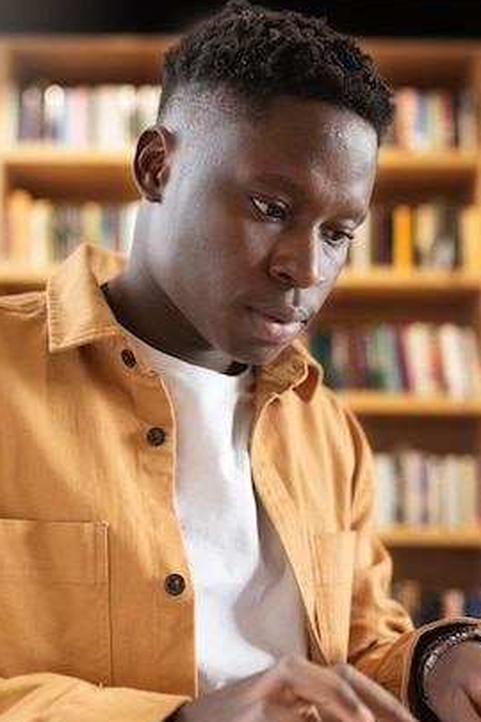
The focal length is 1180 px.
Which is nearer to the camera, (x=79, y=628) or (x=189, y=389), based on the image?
(x=79, y=628)

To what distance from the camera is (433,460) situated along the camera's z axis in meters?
3.41

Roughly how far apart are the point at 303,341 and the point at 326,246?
7.38 ft

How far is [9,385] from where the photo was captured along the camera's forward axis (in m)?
1.09

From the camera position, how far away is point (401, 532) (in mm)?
3327

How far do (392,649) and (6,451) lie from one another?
0.44m

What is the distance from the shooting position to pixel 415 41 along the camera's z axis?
3619 mm

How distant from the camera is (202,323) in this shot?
3.82 ft

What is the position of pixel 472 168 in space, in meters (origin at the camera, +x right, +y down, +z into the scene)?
(0.68, -0.57, 3.51)

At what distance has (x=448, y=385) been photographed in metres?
3.41

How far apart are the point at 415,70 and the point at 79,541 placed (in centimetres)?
298

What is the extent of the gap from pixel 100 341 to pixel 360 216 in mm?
279

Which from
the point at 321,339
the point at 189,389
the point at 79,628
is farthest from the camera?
the point at 321,339

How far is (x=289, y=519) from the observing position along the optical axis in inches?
47.2

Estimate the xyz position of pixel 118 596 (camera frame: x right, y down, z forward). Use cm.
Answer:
(-11, 21, 103)

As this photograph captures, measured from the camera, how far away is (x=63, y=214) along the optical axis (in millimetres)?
3452

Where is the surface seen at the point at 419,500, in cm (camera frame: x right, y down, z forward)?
(51, 40, 338)

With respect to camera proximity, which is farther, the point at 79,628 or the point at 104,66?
the point at 104,66

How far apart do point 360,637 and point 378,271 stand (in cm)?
220

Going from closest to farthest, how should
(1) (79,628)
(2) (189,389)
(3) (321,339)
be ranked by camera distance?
1. (1) (79,628)
2. (2) (189,389)
3. (3) (321,339)

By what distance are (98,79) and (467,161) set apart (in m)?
1.22

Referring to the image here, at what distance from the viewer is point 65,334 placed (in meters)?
1.14

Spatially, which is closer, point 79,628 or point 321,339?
point 79,628
